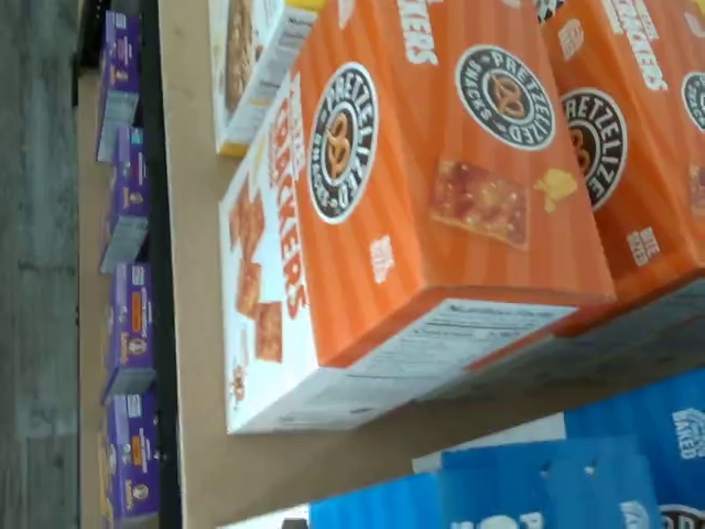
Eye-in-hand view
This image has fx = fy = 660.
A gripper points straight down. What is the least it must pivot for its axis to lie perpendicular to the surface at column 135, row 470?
around 1°
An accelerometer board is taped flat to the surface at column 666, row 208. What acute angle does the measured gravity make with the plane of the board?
around 14°
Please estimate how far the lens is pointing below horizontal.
around 56°
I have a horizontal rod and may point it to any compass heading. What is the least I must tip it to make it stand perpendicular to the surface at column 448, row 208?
around 83°
